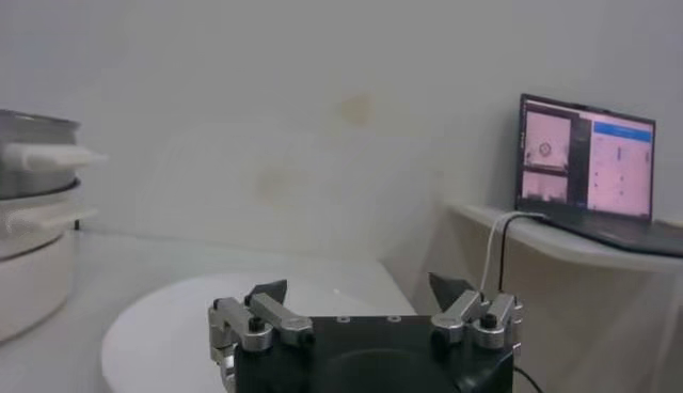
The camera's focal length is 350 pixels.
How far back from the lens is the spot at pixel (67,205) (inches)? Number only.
14.6
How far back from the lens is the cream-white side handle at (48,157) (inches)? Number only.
12.6
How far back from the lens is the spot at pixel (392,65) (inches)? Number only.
28.4
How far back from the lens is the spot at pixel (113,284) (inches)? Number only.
19.6
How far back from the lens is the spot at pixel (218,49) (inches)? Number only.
26.2
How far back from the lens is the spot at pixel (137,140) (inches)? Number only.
26.5
